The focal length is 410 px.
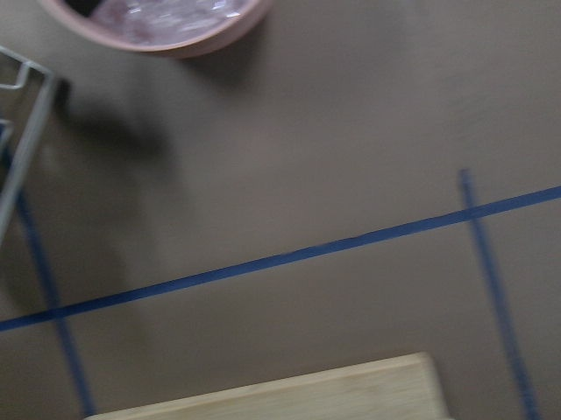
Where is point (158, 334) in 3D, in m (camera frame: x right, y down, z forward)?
(-0.116, 0.116, 0.387)

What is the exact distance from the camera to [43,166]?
1.276 feet

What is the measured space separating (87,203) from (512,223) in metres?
0.385

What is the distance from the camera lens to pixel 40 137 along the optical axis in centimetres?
38.7

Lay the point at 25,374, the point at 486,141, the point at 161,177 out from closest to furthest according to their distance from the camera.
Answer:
the point at 486,141, the point at 161,177, the point at 25,374

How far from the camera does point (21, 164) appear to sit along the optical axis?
1.267ft

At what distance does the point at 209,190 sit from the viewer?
37.5cm

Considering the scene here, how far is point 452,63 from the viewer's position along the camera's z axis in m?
0.347

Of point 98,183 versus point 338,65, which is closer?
point 338,65

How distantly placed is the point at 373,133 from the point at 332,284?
0.140 metres

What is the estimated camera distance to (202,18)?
1.158ft

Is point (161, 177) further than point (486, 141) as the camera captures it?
Yes

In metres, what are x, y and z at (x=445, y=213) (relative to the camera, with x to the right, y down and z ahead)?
(0.143, 0.001, 0.355)

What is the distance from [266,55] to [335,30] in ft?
0.207

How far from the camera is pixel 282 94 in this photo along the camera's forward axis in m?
0.363

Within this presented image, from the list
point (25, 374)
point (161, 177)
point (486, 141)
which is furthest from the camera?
point (25, 374)

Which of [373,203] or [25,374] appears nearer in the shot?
[373,203]

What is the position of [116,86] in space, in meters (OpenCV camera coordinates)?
(-0.152, -0.117, 0.377)

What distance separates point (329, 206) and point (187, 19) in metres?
0.205

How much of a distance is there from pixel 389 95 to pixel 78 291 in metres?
0.342

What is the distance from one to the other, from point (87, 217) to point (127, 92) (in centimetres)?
12.4

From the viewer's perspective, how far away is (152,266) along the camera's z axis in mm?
384

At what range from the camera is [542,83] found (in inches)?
13.41
